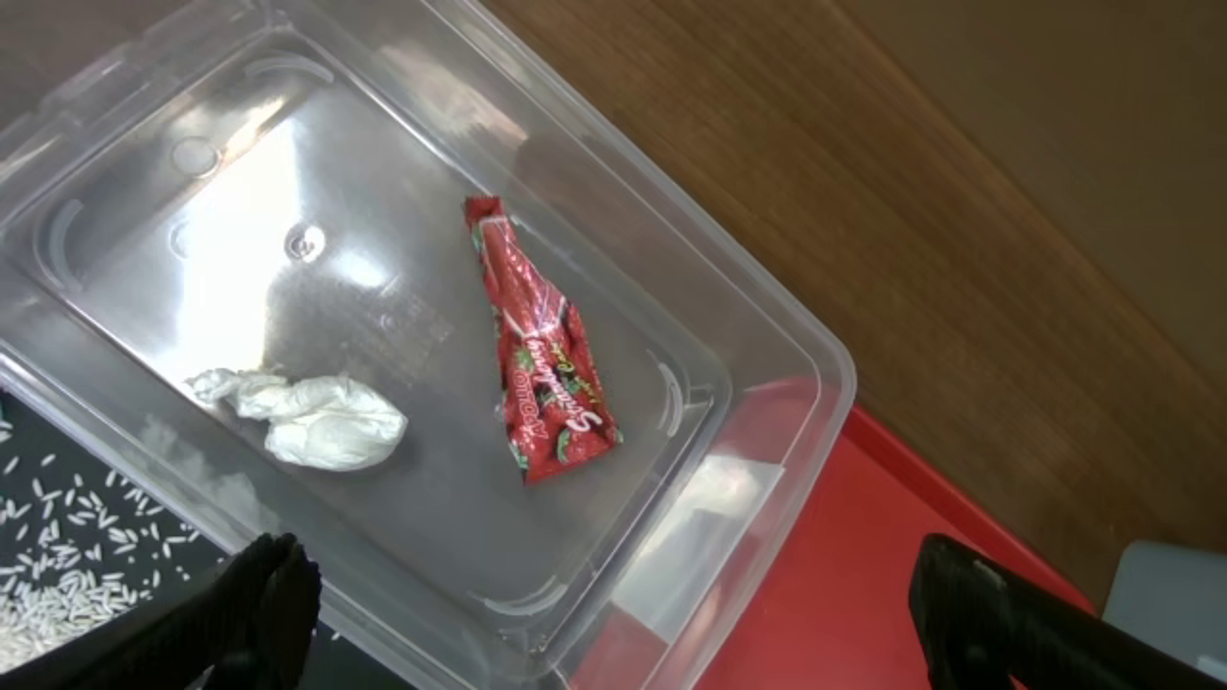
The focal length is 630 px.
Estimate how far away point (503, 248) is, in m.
0.292
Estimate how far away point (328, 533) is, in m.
0.262
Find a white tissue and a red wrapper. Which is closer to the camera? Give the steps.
White tissue: pixel (334, 422), depth ≈ 24.7 cm
Red wrapper: pixel (556, 413), depth ≈ 29.6 cm
Depths: 24.7 < 29.6
Closer to the camera: white tissue
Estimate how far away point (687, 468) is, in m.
0.318
